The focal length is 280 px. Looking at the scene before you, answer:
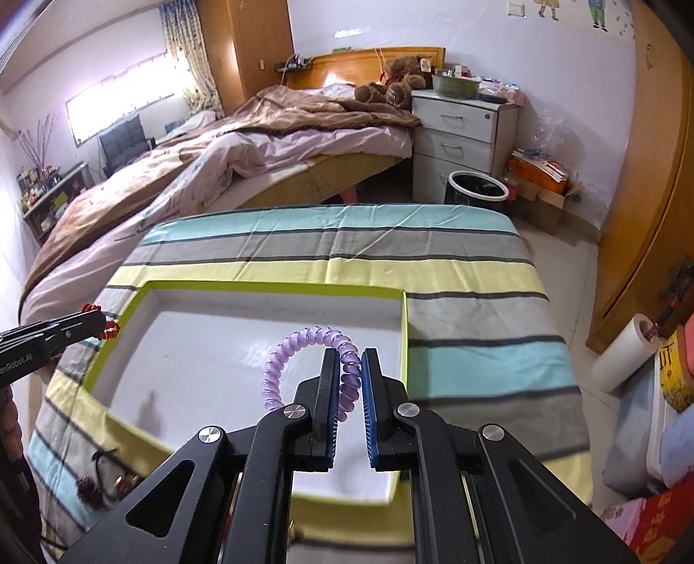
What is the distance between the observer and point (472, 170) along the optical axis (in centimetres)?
101.6

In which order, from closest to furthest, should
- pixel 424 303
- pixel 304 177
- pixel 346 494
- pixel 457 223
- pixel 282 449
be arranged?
pixel 282 449 < pixel 346 494 < pixel 424 303 < pixel 457 223 < pixel 304 177

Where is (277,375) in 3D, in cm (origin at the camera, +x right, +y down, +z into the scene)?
(-3.5, 4.6, 12.8)

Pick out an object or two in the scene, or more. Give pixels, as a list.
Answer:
- purple spiral hair tie (295, 346)

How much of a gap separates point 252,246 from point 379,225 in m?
0.157

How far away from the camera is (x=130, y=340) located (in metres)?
0.223

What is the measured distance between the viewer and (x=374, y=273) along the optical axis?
0.270 metres

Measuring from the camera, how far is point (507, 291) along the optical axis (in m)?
0.232

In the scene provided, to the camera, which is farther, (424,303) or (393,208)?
(393,208)

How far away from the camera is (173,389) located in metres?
0.189

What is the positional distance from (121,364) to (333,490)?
0.242 meters

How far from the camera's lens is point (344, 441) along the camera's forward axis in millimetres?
158

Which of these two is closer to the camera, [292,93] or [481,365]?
[481,365]

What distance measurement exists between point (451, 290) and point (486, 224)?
133 millimetres

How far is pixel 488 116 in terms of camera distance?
2.646ft

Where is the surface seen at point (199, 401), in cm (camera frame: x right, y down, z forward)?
(-11.8, 9.5, 18.2)

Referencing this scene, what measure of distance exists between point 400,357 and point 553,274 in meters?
1.100

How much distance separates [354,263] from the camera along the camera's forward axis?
28.0 centimetres
